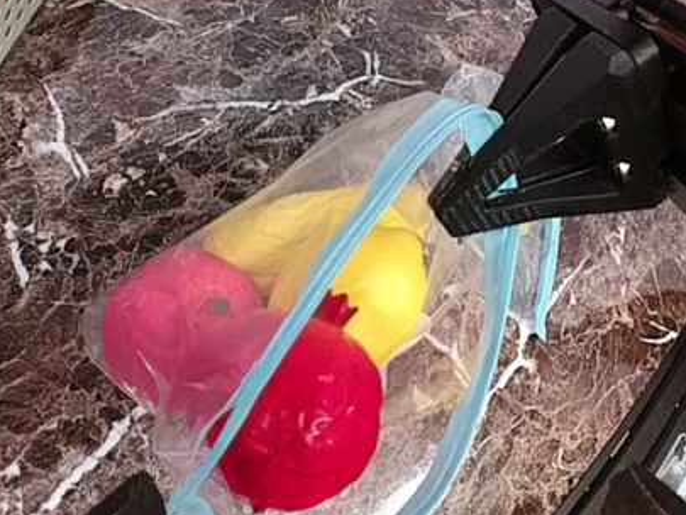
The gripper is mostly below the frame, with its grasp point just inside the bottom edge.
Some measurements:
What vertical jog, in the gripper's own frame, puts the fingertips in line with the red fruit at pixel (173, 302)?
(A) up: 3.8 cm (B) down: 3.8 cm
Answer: (B)
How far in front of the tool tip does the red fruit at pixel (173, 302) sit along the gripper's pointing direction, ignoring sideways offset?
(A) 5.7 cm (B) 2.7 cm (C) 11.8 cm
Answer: (C)
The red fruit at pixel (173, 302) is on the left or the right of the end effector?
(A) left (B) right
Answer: (A)
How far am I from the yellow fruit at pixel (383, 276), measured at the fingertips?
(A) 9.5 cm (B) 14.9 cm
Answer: (B)
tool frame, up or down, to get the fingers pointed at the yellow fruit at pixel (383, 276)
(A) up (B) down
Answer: (B)
